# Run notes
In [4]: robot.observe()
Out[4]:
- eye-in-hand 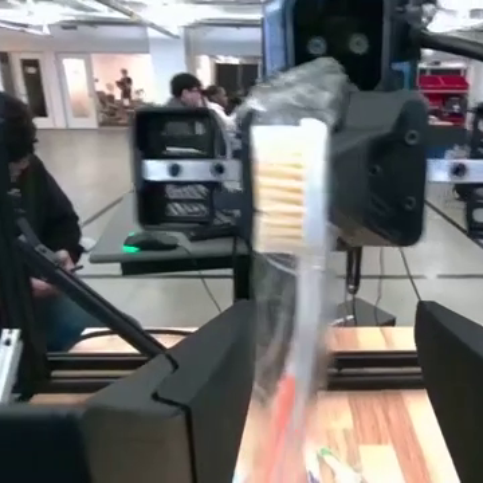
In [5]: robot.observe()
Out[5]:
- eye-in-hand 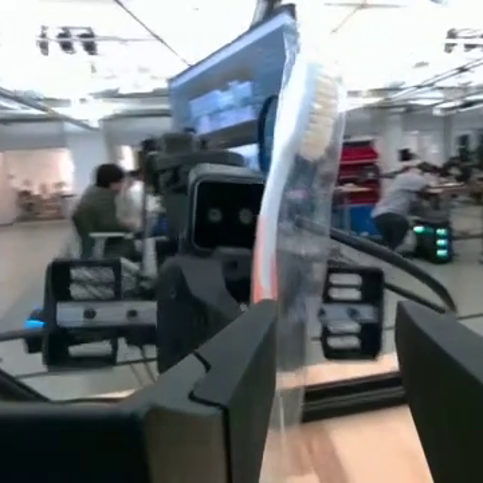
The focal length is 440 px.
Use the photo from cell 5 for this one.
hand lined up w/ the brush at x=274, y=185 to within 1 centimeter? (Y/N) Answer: N
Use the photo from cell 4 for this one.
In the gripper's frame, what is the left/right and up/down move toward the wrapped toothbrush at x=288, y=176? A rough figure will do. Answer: left by 1 centimeter and up by 3 centimeters
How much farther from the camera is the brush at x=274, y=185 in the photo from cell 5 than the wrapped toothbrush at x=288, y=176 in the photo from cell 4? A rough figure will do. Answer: 3 centimeters
